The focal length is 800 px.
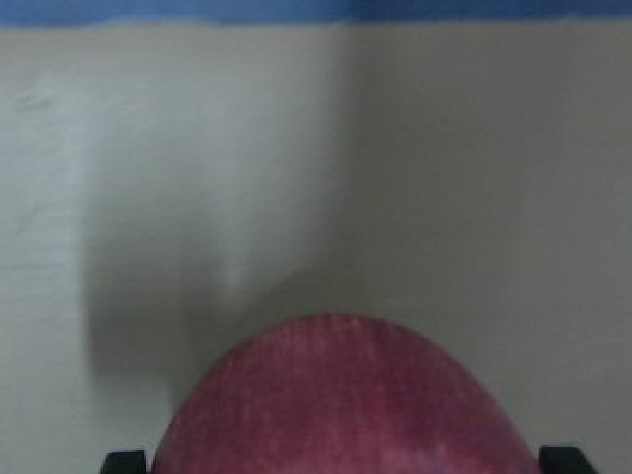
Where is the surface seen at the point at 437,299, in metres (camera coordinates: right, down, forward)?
(0.028, 0.014, 0.186)

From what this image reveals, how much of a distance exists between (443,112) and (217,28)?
0.173ft

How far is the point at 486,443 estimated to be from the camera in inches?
5.35

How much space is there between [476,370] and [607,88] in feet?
0.232

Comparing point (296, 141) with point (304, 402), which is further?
point (296, 141)

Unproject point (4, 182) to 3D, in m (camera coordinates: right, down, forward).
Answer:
(-0.068, -0.012, 0.170)

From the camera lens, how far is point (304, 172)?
176 mm

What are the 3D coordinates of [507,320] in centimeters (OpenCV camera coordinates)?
(4.4, 1.9, 18.9)

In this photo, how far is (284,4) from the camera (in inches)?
6.55

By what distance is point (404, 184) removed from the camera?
0.179 meters

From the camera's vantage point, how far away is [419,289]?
0.185 metres

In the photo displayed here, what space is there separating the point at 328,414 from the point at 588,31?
10.2 centimetres

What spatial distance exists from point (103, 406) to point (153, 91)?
7.4 centimetres

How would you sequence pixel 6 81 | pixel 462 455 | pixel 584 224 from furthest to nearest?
1. pixel 584 224
2. pixel 6 81
3. pixel 462 455

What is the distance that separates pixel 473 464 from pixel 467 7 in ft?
0.310

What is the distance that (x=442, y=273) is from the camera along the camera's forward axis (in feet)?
0.607

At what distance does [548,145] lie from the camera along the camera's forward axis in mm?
180

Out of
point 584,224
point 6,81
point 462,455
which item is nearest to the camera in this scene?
point 462,455

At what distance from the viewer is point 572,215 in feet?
0.605

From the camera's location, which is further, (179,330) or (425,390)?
(179,330)

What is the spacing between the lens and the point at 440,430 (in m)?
0.134

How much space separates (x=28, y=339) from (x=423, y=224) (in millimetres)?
93

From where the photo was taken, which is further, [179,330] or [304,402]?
[179,330]
